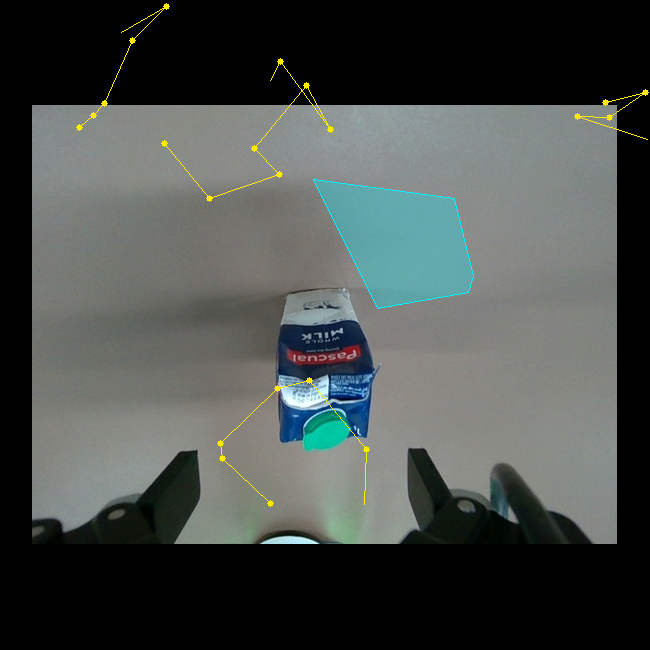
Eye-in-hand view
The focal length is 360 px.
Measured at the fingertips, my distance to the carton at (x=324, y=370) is 88 millimeters.
